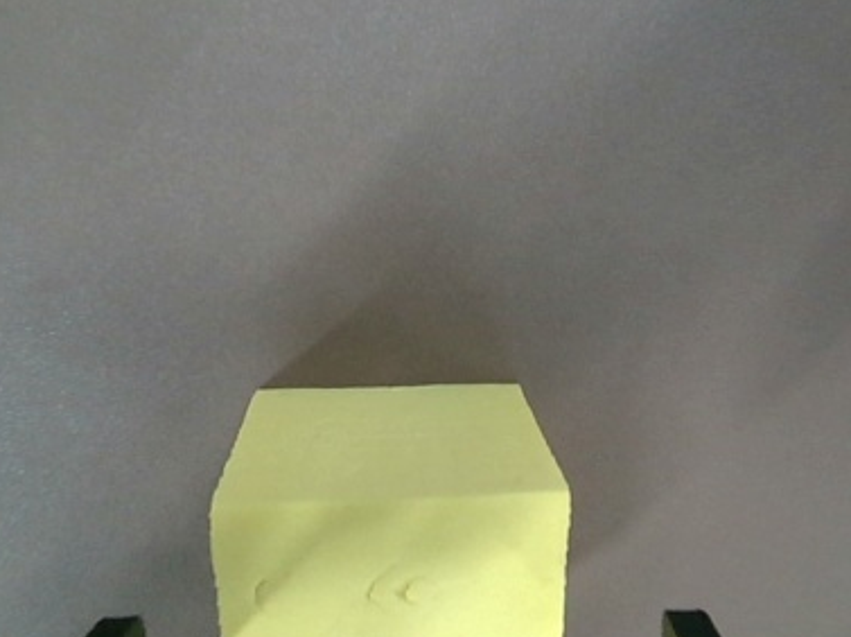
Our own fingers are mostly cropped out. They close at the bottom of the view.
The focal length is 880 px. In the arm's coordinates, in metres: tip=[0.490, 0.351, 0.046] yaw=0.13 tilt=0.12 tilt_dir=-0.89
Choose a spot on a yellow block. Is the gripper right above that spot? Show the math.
Yellow block: pixel (391, 590)
Spot straight below the gripper: (406, 629)
Gap right in the image ≈ -0.002 m
Gap up in the image ≈ 0.014 m
Image right, in the arm's axes = (cos(yaw), sin(yaw)) = (cos(0.13), sin(0.13)) = (0.992, 0.130)
Image up, in the arm's axes = (-sin(yaw), cos(yaw)) = (-0.130, 0.992)
Move = gap right × image right + gap up × image up = -0.002 × (0.992, 0.130) + 0.014 × (-0.130, 0.992) = (-0.004, 0.014) m
New position = tip + move = (0.490, 0.351) + (-0.004, 0.014) = (0.486, 0.365) m
Distance to move = √((-0.004)² + 0.014²) = 0.015 m
Lined up (within 0.02 m)? 0.015 < 0.02, so yes
